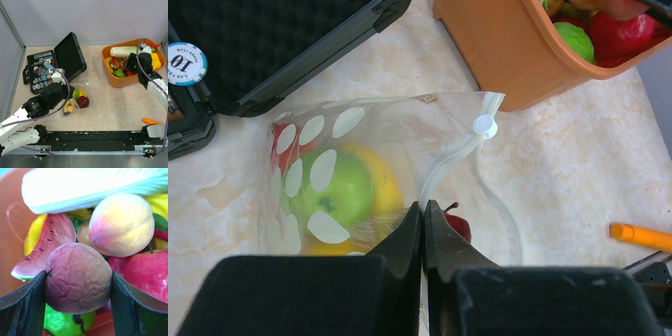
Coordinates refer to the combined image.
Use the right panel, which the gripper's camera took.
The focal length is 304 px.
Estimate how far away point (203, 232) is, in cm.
29.5
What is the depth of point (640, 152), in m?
0.584
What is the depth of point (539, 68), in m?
0.346
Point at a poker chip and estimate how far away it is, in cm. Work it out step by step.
Location: (181, 63)
Edges: (178, 86), (184, 42)
Size in the image = √((184 - 178)² + (86 - 42)²) = 44 px
Actual size ≈ 4.0 cm
Distance from the camera = focal length × actual size / size in the image = 304 × 4.0 / 44 = 27.6 cm
